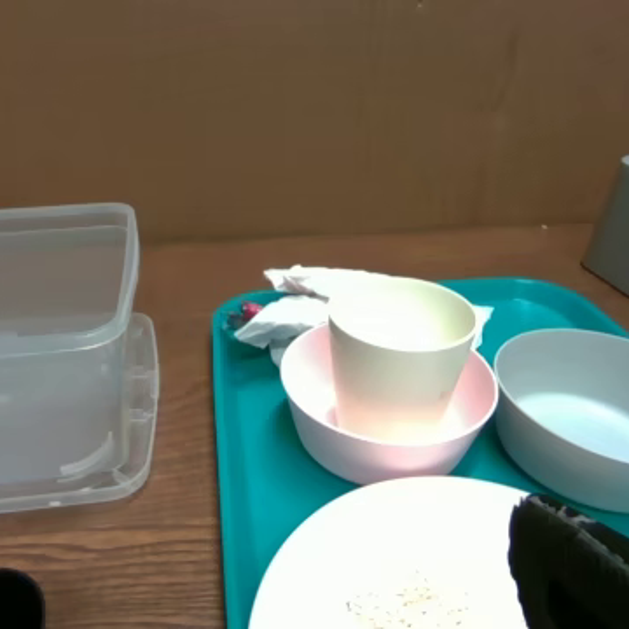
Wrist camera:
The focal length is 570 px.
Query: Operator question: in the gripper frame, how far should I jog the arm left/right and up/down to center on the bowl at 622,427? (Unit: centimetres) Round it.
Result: 23 cm to the right, 14 cm down
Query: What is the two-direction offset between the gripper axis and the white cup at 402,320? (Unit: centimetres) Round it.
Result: 9 cm to the right, 7 cm down
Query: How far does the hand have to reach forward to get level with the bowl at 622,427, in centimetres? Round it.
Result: 21 cm
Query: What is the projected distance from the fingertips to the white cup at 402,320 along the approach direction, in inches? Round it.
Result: 9 in
